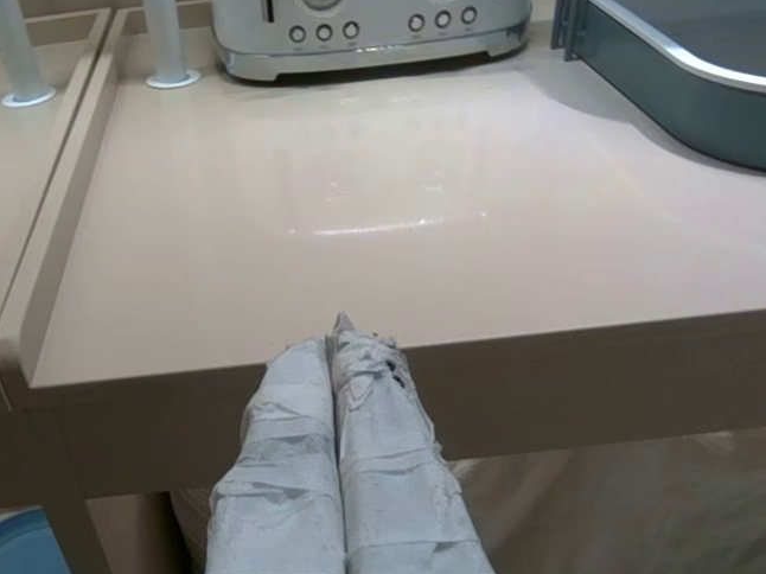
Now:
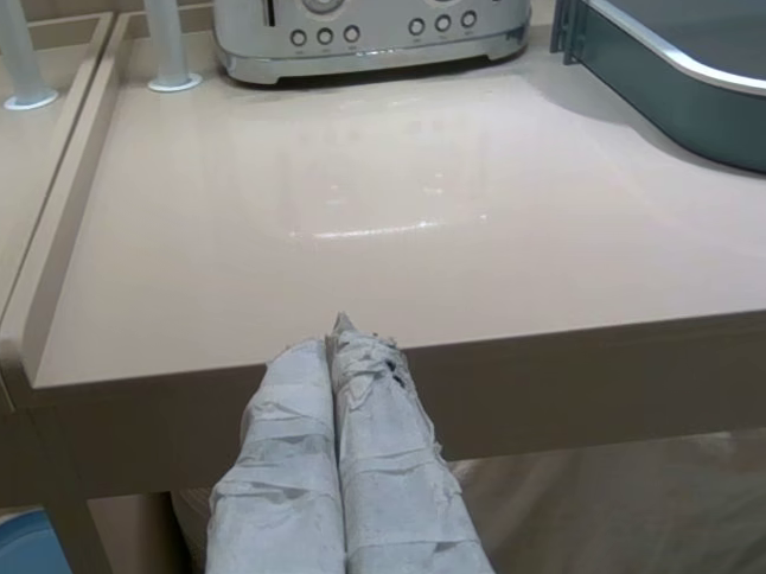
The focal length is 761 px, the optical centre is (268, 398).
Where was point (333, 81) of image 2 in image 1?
[333, 77]
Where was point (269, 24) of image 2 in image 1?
[268, 20]
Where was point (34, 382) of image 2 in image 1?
[32, 382]
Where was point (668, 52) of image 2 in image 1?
[669, 49]
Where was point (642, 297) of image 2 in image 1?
[643, 295]
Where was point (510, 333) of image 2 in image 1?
[511, 333]
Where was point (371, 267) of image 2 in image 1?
[371, 265]
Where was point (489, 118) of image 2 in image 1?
[489, 114]
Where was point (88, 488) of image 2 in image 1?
[87, 488]
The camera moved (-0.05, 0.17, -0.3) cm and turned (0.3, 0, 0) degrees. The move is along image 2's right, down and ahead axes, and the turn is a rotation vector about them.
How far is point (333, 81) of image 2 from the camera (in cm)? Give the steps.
In image 1: (333, 77)
Lens distortion: small
With the camera's turn undone = (333, 77) rotated by (-0.3, 0, 0) degrees = (333, 82)
Parallax in y = 82 − 81 = 1 px, too small to triangulate
Estimated depth ≈ 74.6 cm
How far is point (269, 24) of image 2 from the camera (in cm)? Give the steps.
In image 1: (268, 20)
Lens distortion: small
With the camera's turn undone = (268, 20) rotated by (-0.3, 0, 0) degrees = (268, 25)
Parallax in x = 268 − 269 = -1 px, too small to triangulate
Estimated depth ≈ 69.7 cm
